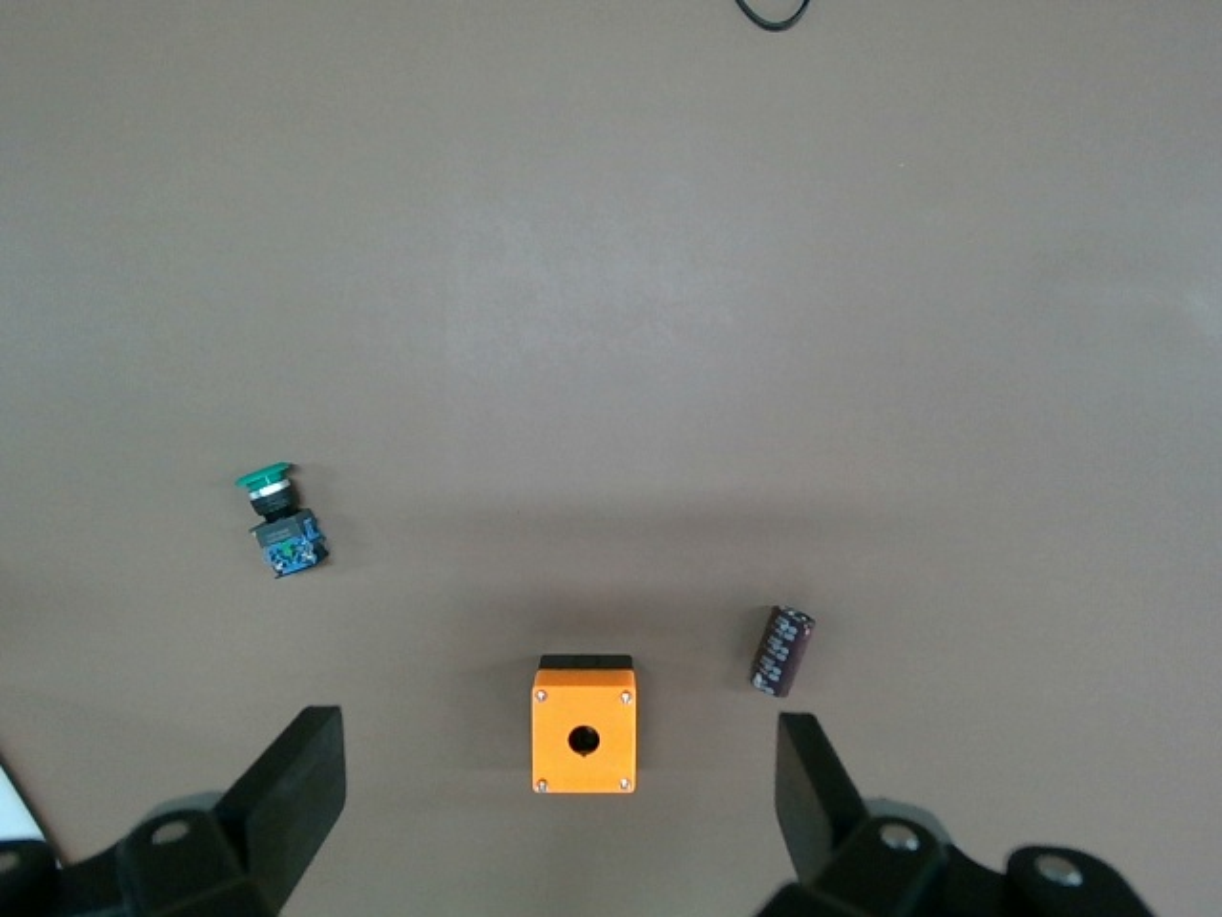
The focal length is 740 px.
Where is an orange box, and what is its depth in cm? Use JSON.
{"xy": [583, 698], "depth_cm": 51.2}
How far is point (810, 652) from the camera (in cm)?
56.9
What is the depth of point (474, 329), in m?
0.539
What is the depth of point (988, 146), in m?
0.527
